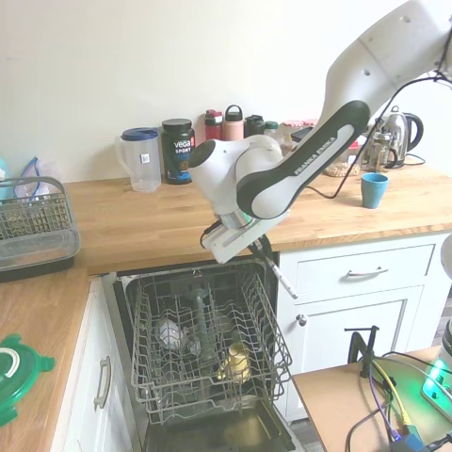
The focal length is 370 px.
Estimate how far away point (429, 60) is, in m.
0.553
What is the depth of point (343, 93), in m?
0.571
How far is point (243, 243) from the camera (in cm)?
83.3
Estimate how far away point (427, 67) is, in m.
0.560
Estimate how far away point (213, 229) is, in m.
0.797
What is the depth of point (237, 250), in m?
0.837
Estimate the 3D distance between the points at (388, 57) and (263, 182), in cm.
25.6
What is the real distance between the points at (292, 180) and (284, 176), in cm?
1.6
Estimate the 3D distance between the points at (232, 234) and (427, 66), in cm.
45.9
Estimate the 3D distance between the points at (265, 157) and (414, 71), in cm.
26.1
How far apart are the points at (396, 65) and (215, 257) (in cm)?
49.3
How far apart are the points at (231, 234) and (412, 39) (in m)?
0.472
